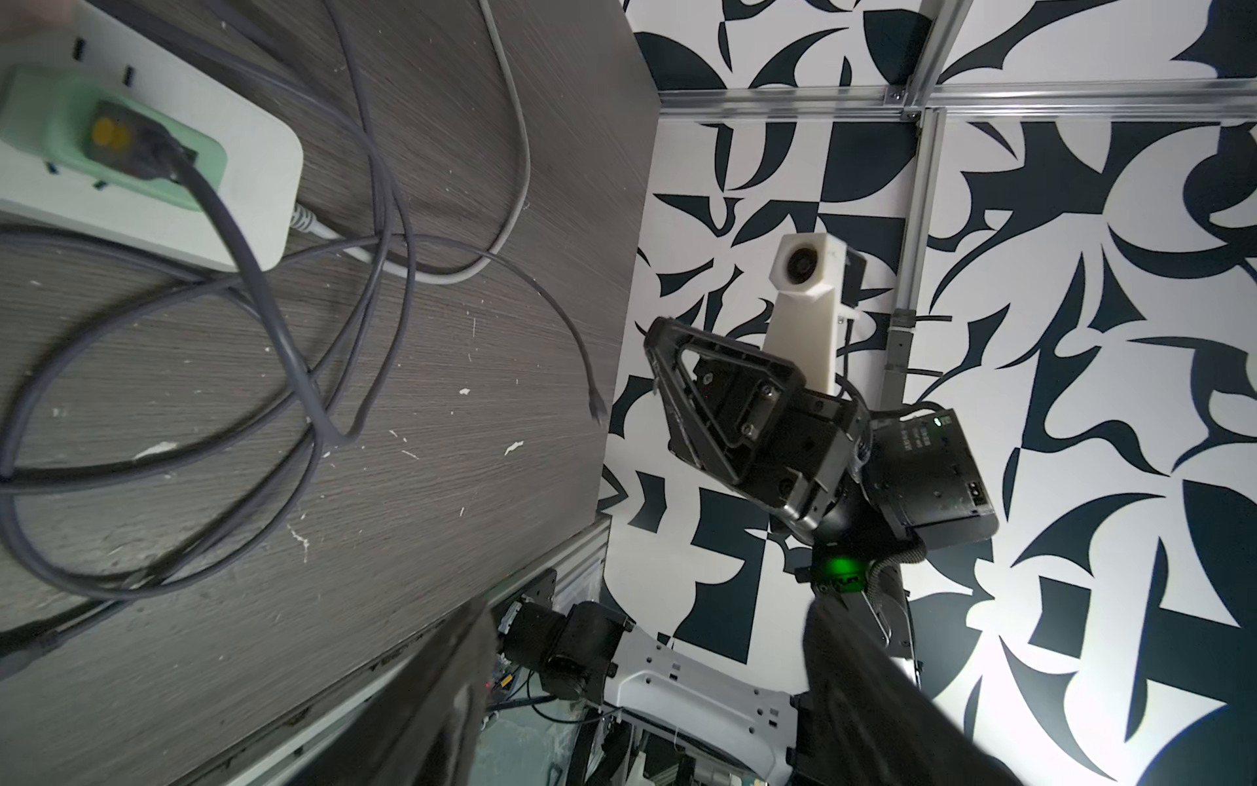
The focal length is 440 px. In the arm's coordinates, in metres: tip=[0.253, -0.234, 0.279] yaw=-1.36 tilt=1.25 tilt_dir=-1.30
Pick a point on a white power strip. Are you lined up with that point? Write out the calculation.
White power strip: at (150, 217)
Spot straight below the gripper: (3, 427)
Offset right in the image ~ 0.054 m
Offset up in the image ~ 0.070 m
Image right, in the arm's axes = (cos(yaw), sin(yaw)) = (cos(-1.36), sin(-1.36)) = (0.209, -0.978)
Image up, in the arm's axes = (-sin(yaw), cos(yaw)) = (0.978, 0.209)
Move = offset right * image right + offset up * image up = 0.054 * (0.209, -0.978) + 0.070 * (0.978, 0.209) = (0.080, -0.038) m
Target = tip + move = (0.253, -0.234) + (0.080, -0.038) = (0.333, -0.272) m
Length of the move = sqrt(0.080**2 + (-0.038)**2) = 0.089 m
Lined up (within 0.02 m)? 0.089 >= 0.02, so no
